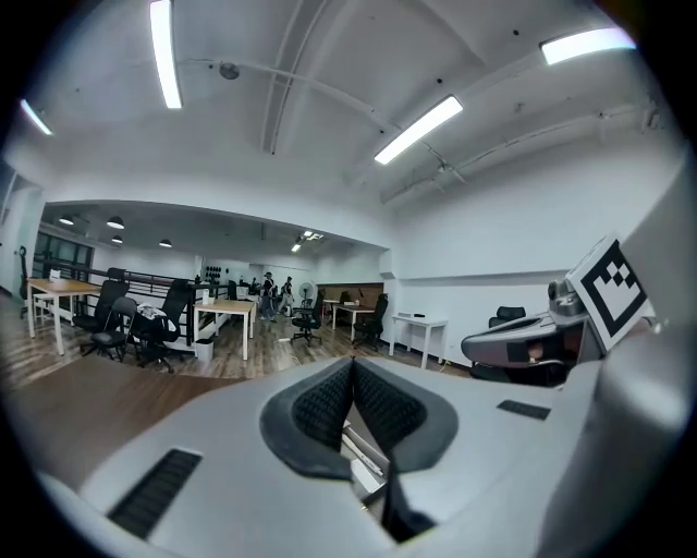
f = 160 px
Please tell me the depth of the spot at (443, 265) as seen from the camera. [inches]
about 95.7 inches
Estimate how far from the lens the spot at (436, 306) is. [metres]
about 2.566 metres
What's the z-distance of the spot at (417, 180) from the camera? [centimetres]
about 247.4 centimetres
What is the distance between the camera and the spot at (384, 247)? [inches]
about 126.1 inches
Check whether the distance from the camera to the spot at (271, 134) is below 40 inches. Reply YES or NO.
NO
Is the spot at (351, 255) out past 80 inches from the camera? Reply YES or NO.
YES
